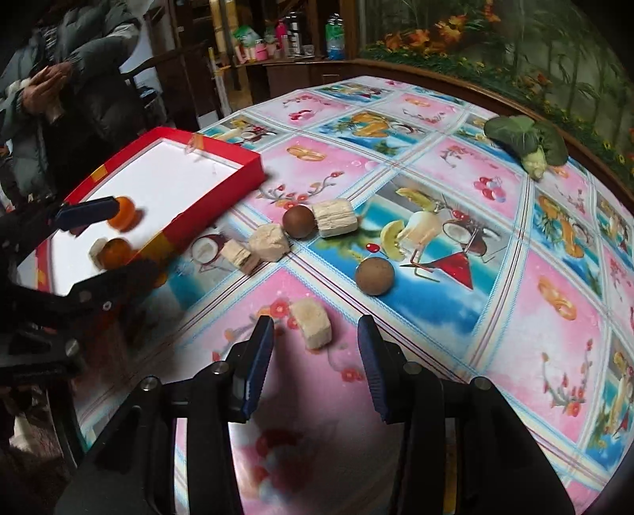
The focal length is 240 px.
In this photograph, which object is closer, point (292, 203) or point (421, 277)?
point (421, 277)

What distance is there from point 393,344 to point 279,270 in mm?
91

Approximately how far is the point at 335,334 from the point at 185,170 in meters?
0.247

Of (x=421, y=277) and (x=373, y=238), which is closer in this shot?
(x=421, y=277)

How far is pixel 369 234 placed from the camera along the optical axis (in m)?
0.172

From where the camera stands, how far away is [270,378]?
11.6 centimetres

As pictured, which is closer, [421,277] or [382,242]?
[421,277]

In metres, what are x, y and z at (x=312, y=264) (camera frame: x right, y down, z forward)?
(-0.001, 0.002, 0.159)

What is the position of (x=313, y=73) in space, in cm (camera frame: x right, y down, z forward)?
(-0.6, -109.0, 111.0)

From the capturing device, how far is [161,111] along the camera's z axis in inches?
99.04

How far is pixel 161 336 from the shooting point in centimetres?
13.2

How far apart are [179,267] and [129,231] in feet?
0.291

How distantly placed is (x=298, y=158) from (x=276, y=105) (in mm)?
202

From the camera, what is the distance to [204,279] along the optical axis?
158mm

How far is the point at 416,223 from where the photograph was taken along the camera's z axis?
0.175 metres

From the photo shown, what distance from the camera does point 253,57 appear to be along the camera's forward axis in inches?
51.58

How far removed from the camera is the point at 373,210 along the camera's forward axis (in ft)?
0.616
